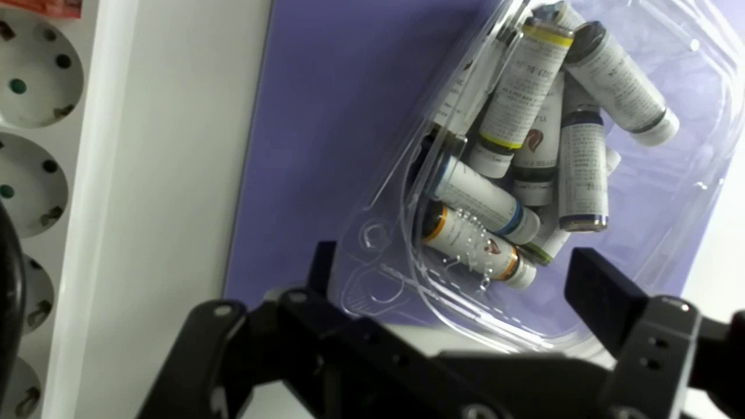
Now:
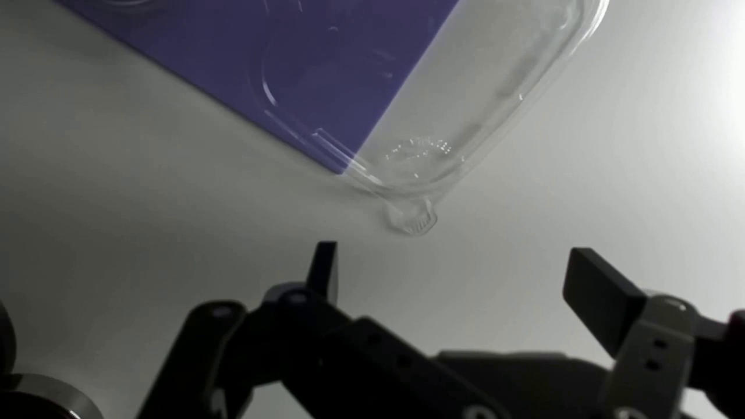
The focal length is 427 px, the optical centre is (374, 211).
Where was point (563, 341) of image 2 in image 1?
out of view
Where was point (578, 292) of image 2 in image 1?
on the gripper
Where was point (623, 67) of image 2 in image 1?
out of view
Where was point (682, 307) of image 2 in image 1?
on the gripper
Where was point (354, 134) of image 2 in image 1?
hidden
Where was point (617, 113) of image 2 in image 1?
out of view
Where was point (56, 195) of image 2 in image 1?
out of view
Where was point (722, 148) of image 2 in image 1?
out of view
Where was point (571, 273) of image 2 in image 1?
on the gripper
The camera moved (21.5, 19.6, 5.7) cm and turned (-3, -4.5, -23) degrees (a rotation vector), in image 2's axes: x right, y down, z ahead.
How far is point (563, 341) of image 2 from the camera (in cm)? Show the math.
Same point in image 1: out of view, so can't triangulate
Depth by eye ≈ 33.5 cm
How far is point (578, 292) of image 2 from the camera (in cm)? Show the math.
Same point in image 1: it moves with the camera, so can't triangulate
Depth by eye ≈ 15.2 cm
